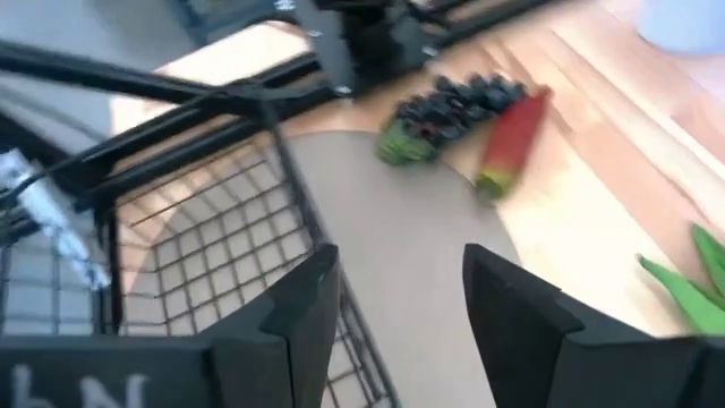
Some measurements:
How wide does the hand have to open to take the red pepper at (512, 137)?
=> 3.8cm
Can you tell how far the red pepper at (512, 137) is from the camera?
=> 33.7cm
